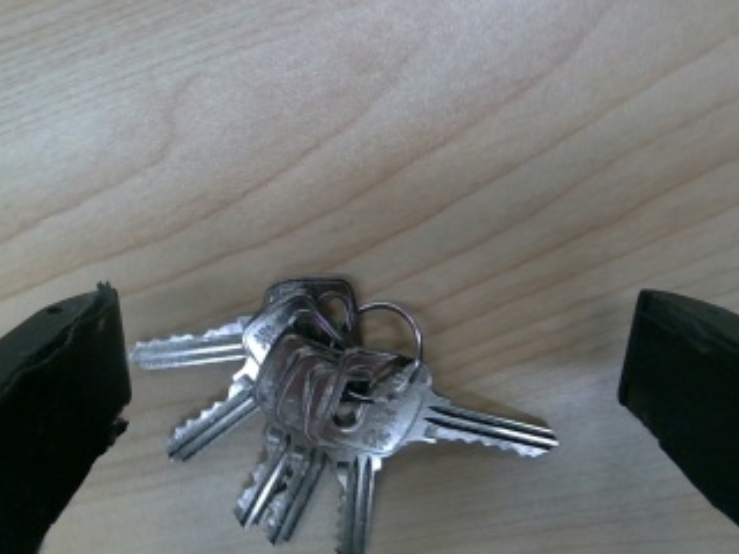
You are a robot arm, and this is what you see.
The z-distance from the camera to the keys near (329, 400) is 9 centimeters.
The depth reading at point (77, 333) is 7 centimeters.
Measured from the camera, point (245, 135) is 10 centimeters away.
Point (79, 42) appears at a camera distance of 9 centimeters.
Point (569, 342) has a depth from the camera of 11 centimeters.
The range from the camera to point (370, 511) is 11 centimeters.
